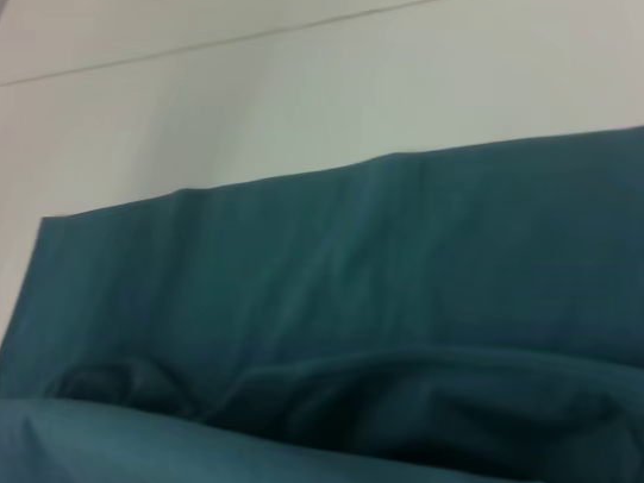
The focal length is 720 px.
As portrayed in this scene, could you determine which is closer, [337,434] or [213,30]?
[337,434]

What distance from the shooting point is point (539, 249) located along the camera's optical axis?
35.1 cm

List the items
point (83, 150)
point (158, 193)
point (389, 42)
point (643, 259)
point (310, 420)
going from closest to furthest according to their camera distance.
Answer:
1. point (643, 259)
2. point (310, 420)
3. point (389, 42)
4. point (158, 193)
5. point (83, 150)

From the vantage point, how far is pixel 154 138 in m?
0.597

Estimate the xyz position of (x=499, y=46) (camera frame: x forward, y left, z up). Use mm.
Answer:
(424, -103, 113)

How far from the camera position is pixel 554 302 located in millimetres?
336

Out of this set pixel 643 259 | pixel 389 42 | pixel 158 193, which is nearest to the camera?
pixel 643 259

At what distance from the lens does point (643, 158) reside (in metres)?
0.341

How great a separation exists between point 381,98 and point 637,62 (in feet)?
0.501

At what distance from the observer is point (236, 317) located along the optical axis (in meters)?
0.444

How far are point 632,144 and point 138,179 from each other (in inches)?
14.95

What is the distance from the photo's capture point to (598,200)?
0.345 metres

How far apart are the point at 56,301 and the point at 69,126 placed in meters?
0.205

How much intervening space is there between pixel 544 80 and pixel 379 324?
16.0 cm

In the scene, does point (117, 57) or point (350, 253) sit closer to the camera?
point (350, 253)

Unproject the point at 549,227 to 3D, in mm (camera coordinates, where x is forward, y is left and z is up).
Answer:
(352, -110, 7)

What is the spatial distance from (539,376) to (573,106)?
14.5 centimetres

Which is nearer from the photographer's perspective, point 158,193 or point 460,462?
point 460,462

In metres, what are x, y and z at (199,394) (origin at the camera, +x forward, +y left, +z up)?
(0.436, 0.074, -0.093)

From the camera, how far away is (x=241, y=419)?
41.1cm

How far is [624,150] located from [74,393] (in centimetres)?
38.3

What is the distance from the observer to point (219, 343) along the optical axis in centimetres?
44.4

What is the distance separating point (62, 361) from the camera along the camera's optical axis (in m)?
0.521
